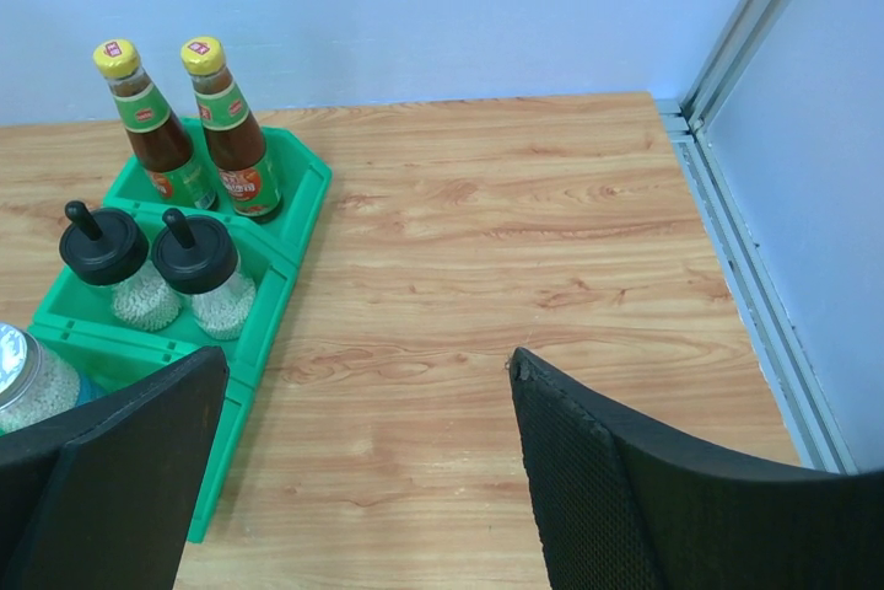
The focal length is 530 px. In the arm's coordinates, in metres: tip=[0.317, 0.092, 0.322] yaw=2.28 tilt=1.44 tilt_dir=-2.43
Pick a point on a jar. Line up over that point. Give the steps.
Jar: pixel (6, 381)
Going straight down, the gripper lands at: (397, 530)
Error right in the image: about -0.231 m
Error up in the image: about 0.061 m
Image right, in the arm's axes = (cos(yaw), sin(yaw)) = (cos(2.28), sin(2.28)) = (-0.651, 0.759)
Image up, in the arm's axes = (-sin(yaw), cos(yaw)) = (-0.759, -0.651)
Move = error right * image right + error up * image up = -0.231 * (-0.651, 0.759) + 0.061 * (-0.759, -0.651) = (0.104, -0.215) m
Goal = tip + move = (0.317, 0.092) + (0.104, -0.215) = (0.421, -0.123) m
Distance to move = sqrt(0.104^2 + (-0.215)^2) = 0.239 m
Already lined up (within 0.02 m)? 0.239 >= 0.02, so no
